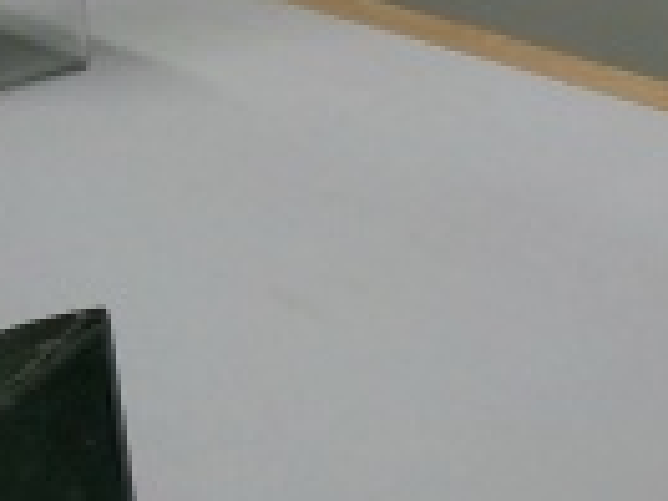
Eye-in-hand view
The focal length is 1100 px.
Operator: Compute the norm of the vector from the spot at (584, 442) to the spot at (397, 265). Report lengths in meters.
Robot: It comes to 0.098 m.
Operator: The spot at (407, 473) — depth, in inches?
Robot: The spot at (407, 473) sits about 10.0 in away.
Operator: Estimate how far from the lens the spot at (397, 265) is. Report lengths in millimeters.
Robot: About 340 mm.
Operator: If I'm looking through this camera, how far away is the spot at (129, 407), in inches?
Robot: Depth: 11.0 in.
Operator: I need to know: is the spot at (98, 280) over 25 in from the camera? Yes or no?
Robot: No
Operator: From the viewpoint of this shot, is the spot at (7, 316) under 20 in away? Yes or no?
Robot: Yes
